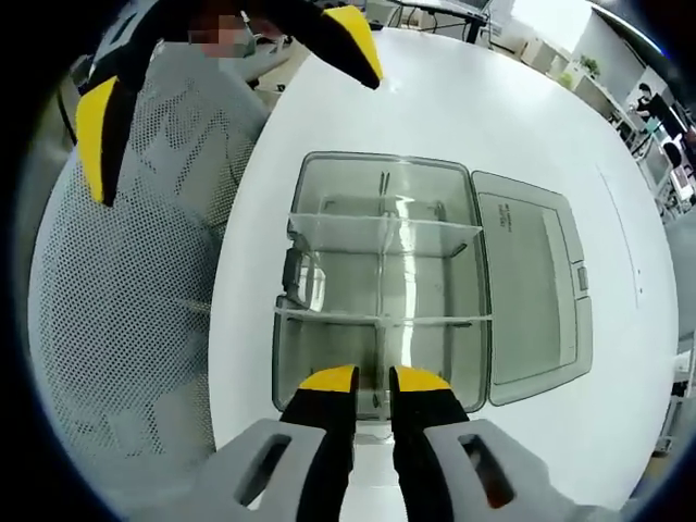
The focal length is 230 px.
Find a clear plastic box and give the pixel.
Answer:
[375,161]

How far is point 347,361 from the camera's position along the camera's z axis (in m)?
0.148

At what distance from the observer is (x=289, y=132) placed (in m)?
0.214

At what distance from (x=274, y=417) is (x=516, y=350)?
17.9cm

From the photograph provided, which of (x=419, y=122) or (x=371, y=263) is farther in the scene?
(x=419, y=122)

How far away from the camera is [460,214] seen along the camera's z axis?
0.155m

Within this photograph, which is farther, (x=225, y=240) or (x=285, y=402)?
(x=225, y=240)

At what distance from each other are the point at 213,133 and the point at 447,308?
282 mm

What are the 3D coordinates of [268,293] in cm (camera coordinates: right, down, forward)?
(-7.3, 2.2, 16.2)

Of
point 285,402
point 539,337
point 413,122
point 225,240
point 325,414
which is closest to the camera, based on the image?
point 325,414

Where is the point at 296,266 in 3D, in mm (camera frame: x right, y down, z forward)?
(-39, 1, 126)

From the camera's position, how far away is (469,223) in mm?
143

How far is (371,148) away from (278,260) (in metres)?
0.138

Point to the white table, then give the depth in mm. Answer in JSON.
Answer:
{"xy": [435, 87], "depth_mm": 254}

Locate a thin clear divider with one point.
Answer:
(380, 346)

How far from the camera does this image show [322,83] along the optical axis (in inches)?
9.85

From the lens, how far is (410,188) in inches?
6.85

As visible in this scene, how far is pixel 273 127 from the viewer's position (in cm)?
21.7

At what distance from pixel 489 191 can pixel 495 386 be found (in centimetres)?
14.1

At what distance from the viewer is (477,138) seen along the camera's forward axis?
22.0 centimetres
